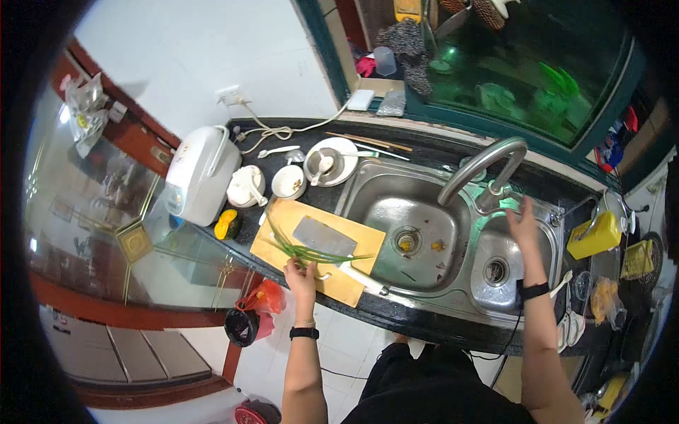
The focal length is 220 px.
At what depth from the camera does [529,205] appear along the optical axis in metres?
0.362

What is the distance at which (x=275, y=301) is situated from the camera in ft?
3.853

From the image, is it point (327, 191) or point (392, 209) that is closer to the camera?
point (327, 191)

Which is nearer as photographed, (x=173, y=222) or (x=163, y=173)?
(x=163, y=173)

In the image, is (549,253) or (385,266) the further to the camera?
(385,266)

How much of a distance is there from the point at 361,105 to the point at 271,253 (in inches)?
20.28

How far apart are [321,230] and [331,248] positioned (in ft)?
0.202

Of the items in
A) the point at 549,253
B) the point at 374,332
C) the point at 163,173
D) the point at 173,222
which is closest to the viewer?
the point at 549,253

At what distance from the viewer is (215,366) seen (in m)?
1.130

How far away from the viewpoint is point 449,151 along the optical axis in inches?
22.91

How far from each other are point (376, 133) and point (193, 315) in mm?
1626

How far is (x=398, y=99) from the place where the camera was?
1.847 feet

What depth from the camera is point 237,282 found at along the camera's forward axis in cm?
116.0

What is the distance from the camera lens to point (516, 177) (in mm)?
514

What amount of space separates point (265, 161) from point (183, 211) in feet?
1.173

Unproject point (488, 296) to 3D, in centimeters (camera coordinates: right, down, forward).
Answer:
(45.3, 28.8, 57.7)

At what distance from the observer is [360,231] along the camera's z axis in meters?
0.571

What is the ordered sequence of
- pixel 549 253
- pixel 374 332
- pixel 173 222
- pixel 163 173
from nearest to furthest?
pixel 549 253 → pixel 163 173 → pixel 173 222 → pixel 374 332

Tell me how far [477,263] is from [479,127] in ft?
1.444

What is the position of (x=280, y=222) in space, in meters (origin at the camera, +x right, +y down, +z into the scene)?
(-0.217, 0.038, 0.626)

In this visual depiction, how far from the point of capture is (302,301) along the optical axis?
44.5cm

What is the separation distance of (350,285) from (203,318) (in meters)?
1.335

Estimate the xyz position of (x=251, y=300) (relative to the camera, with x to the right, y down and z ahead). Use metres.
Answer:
(-0.658, 0.590, 1.219)
